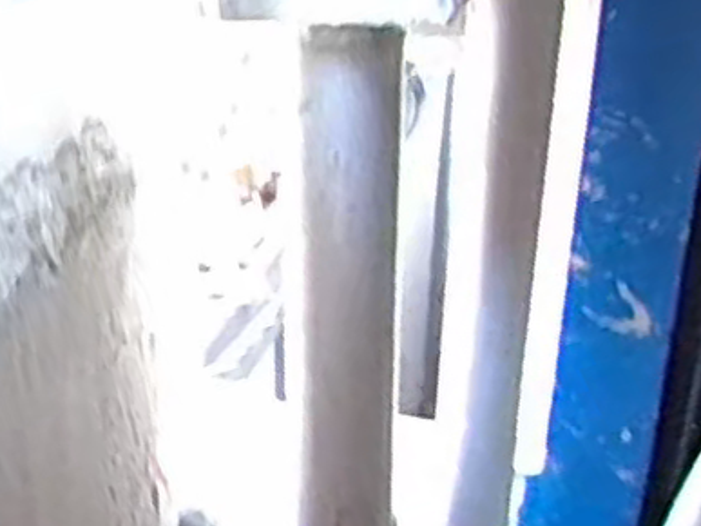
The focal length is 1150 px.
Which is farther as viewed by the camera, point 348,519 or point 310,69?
point 348,519

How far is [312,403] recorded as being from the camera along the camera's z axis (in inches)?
46.48

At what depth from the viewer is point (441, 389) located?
53.35 inches

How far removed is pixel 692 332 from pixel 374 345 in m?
0.489

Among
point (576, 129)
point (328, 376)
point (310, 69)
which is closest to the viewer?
point (310, 69)

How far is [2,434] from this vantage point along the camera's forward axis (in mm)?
821

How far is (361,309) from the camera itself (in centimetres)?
115.0

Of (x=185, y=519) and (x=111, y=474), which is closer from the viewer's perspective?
(x=111, y=474)

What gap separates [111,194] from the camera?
103.0cm

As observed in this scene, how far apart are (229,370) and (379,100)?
77.3cm

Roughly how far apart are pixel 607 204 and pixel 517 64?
25.1cm

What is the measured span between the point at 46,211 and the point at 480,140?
46.2cm

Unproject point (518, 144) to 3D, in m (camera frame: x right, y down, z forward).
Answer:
(0.173, -0.122, 1.255)

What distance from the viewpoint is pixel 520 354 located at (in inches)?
55.15

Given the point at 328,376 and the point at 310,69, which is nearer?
the point at 310,69

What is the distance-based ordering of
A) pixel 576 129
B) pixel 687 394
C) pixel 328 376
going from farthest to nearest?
pixel 687 394 > pixel 576 129 > pixel 328 376

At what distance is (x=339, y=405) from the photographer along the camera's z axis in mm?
1181

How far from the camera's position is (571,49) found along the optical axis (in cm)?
131.0

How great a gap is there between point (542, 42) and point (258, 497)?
59.8cm

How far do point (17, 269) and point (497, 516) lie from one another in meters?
0.756

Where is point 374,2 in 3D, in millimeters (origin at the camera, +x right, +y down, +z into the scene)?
(19, -234, 1078)

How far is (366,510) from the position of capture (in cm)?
123.0

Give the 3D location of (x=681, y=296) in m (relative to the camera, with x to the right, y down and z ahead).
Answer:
(0.395, 0.043, 1.456)
